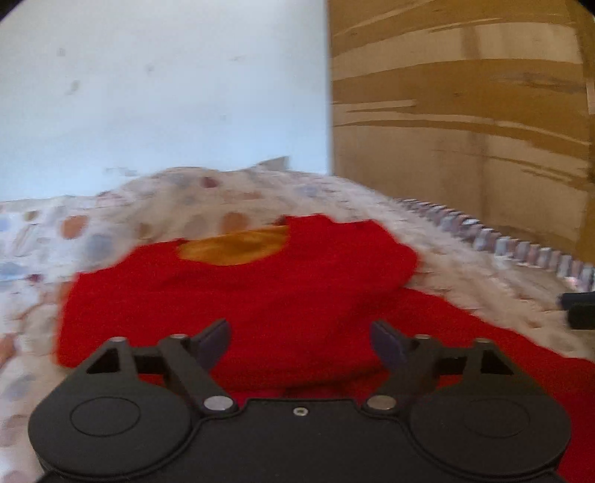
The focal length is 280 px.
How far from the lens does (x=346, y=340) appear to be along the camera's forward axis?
0.641 ft

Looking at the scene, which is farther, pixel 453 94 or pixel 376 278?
pixel 453 94

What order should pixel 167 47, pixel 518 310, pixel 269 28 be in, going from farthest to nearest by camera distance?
pixel 269 28 > pixel 167 47 > pixel 518 310

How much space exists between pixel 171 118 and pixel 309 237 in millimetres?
1093

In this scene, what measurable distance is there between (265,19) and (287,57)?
263 mm

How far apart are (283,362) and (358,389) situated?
5.4 cm

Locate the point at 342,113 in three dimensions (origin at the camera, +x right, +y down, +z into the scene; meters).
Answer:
(0.211, -0.741, 1.300)

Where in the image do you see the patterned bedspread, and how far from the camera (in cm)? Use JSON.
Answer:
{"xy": [179, 200], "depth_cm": 47.4}

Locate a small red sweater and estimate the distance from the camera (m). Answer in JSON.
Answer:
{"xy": [260, 297], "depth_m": 0.264}

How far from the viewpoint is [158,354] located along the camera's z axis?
8.5 cm

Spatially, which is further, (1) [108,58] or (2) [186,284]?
(1) [108,58]

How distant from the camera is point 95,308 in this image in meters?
0.232

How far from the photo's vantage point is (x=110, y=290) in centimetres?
26.1

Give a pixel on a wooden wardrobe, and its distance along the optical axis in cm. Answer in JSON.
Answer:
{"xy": [461, 130], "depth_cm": 76.4}

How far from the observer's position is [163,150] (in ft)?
3.620

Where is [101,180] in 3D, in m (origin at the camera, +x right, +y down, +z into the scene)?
(-0.921, -0.351, 1.004)

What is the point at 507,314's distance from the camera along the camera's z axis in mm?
237

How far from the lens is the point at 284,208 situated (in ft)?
1.756

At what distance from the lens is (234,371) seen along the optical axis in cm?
17.2

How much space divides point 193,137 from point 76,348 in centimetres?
119.7
